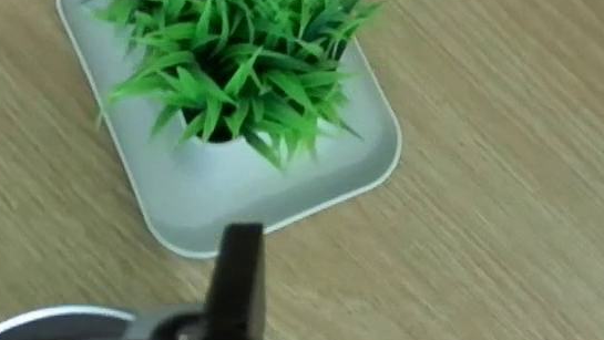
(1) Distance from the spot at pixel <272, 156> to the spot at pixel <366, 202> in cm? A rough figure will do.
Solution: 9 cm.
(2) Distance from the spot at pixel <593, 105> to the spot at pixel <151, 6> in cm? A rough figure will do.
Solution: 21 cm.
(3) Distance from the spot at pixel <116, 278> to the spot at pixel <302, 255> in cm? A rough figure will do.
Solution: 7 cm.
